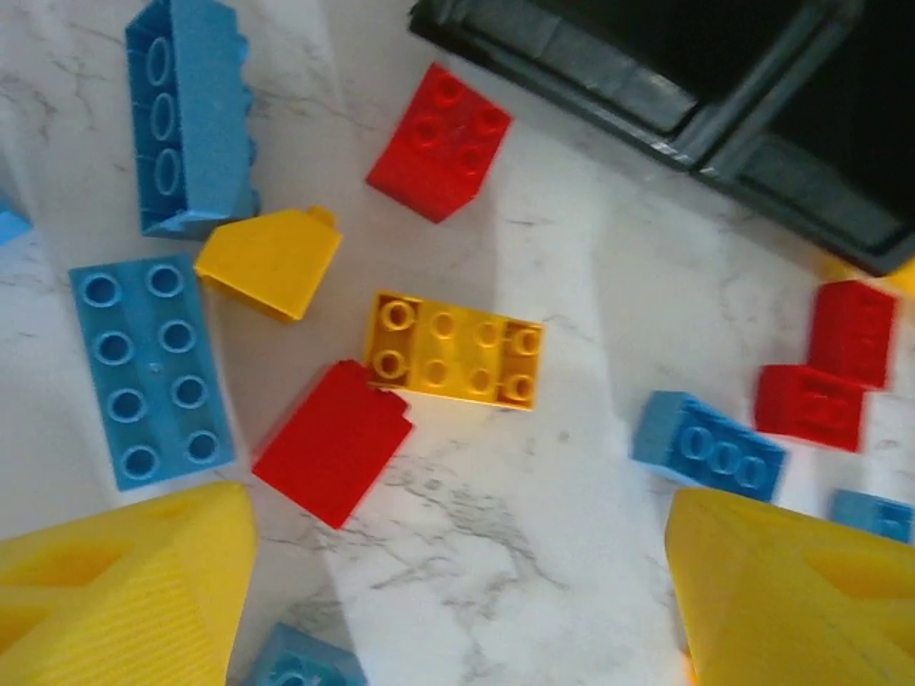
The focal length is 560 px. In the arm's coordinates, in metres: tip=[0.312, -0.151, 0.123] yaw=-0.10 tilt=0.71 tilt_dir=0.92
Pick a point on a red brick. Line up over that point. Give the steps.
Red brick: at (333, 440)
Spot straight below the gripper: (355, 457)
Offset right in the picture ≈ -0.007 m
Offset up in the picture ≈ 0.005 m
Picture right, in the arm's axes = (cos(yaw), sin(yaw)) = (cos(-0.10), sin(-0.10)) = (0.995, -0.100)
Picture up, in the arm's axes = (-sin(yaw), cos(yaw)) = (0.100, 0.995)
Move = offset right · picture right + offset up · picture up = -0.007 · (0.995, -0.100) + 0.005 · (0.100, 0.995) = (-0.006, 0.006) m
Target = tip + move = (0.312, -0.151) + (-0.006, 0.006) = (0.306, -0.145) m
Length of the move = √((-0.006)² + 0.006²) = 0.008 m
Already lined up (within 0.02 m)? 0.008 < 0.02, so yes
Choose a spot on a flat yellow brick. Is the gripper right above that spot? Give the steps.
Flat yellow brick: at (453, 350)
Spot straight below the gripper: (355, 457)
Offset right in the picture ≈ 0.035 m
Offset up in the picture ≈ 0.034 m
Picture right, in the arm's axes = (cos(yaw), sin(yaw)) = (cos(-0.10), sin(-0.10)) = (0.995, -0.100)
Picture up, in the arm's axes = (-sin(yaw), cos(yaw)) = (0.100, 0.995)
Move = offset right · picture right + offset up · picture up = 0.035 · (0.995, -0.100) + 0.034 · (0.100, 0.995) = (0.038, 0.030) m
Target = tip + move = (0.312, -0.151) + (0.038, 0.030) = (0.350, -0.121) m
Length of the move = √(0.038² + 0.030²) = 0.048 m
Lined up (within 0.02 m)? 0.048 ≥ 0.02, so no
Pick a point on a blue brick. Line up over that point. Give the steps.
Blue brick: at (137, 368)
Spot straight below the gripper: (355, 457)
Offset right in the picture ≈ -0.060 m
Offset up in the picture ≈ 0.026 m
Picture right, in the arm's axes = (cos(yaw), sin(yaw)) = (cos(-0.10), sin(-0.10)) = (0.995, -0.100)
Picture up, in the arm's axes = (-sin(yaw), cos(yaw)) = (0.100, 0.995)
Move = offset right · picture right + offset up · picture up = -0.060 · (0.995, -0.100) + 0.026 · (0.100, 0.995) = (-0.057, 0.032) m
Target = tip + move = (0.312, -0.151) + (-0.057, 0.032) = (0.255, -0.119) m
Length of the move = √((-0.057)² + 0.032²) = 0.065 m
Already lined up (within 0.02 m)? 0.065 ≥ 0.02, so no
